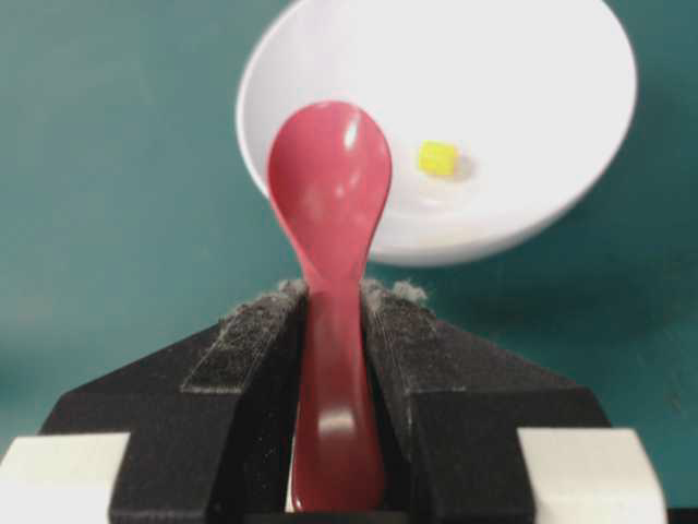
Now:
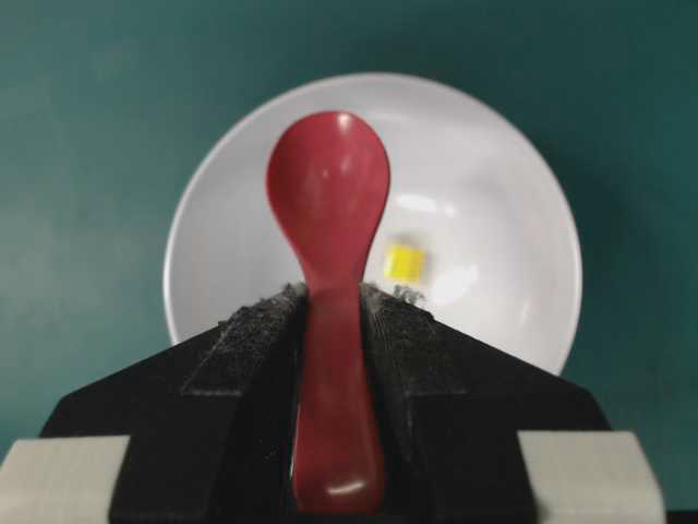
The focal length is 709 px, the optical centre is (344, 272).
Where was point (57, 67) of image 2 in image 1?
[151, 46]
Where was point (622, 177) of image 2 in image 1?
[656, 77]
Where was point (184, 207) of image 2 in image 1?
[261, 51]
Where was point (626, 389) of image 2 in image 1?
[692, 243]
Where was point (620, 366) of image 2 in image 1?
[681, 223]
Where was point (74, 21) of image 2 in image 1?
[170, 16]
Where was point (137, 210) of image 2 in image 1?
[208, 138]
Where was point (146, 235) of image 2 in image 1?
[214, 156]
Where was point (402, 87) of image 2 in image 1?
out of view
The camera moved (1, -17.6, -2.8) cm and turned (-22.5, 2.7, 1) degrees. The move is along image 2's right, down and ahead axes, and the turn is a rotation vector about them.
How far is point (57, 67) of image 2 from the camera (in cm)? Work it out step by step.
Same point in image 1: (151, 46)
Lens distortion: small
Corrected for the turn = (151, 46) rotated by (22.5, -2.7, -1) degrees = (53, -329)
Shift in y = -329 - 67 = -396 px
Pixels from centre = -329 - 272 = -601 px
Depth = (focal length × move down - pixels from centre × move ahead) / shift = (709 × (-17.6) - (-601) × (-2.8)) / (-396) = (-12478.4 - 1682.8) / (-396) = -14161.2 / (-396) = 35.8 cm
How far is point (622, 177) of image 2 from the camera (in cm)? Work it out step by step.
Same point in image 1: (656, 77)
Lens distortion: small
Corrected for the turn = (656, 77) rotated by (22.5, -2.7, -1) degrees = (673, -277)
Shift in y = -277 - 177 = -454 px
Pixels from centre = -277 - 272 = -549 px
Depth = (focal length × move down - pixels from centre × move ahead) / shift = (709 × (-17.6) - (-549) × (-2.8)) / (-454) = (-12478.4 - 1537.2) / (-454) = -14015.6 / (-454) = 30.9 cm
